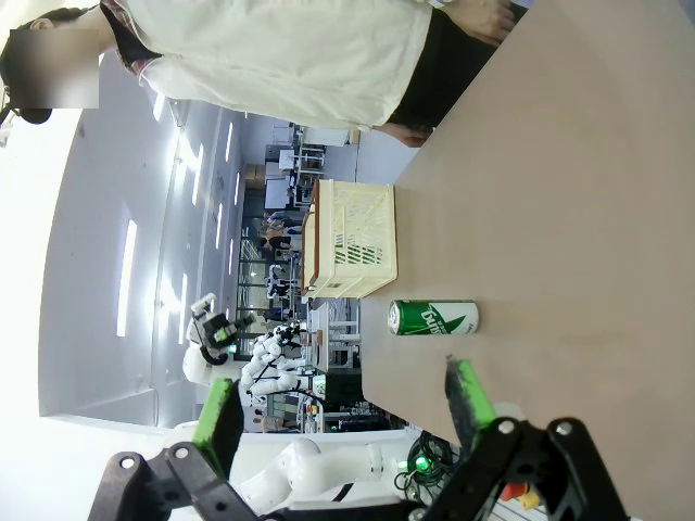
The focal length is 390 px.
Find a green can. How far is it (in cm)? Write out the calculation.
Location: (431, 316)
Endpoints: (387, 318), (479, 318)
Span in the image = 479 − 387 = 92 px
Actual span ≈ 14.3 cm
Distance from the camera = focal length × actual span / span in the image = 390 × 14.3 / 92 = 60.6 cm
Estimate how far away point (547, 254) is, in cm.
42.3
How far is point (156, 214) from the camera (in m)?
3.504
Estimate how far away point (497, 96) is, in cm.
52.0
